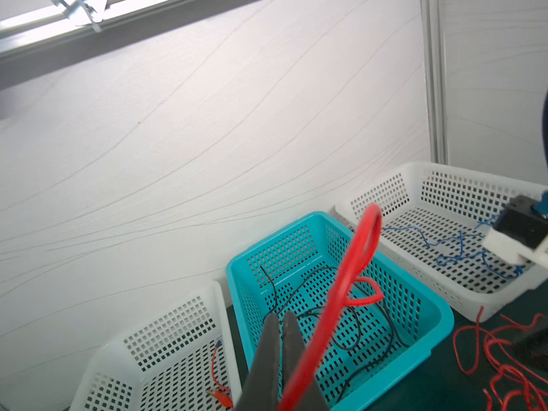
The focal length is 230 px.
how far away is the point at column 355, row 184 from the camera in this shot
around 61.8 centimetres
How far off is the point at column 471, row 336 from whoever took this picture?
around 34.5 centimetres
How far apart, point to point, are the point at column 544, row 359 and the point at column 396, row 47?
around 58.1 centimetres
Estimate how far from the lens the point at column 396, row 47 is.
around 53.0 centimetres
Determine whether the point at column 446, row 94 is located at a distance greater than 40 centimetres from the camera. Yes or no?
yes
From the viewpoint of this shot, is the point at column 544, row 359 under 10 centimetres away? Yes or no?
no
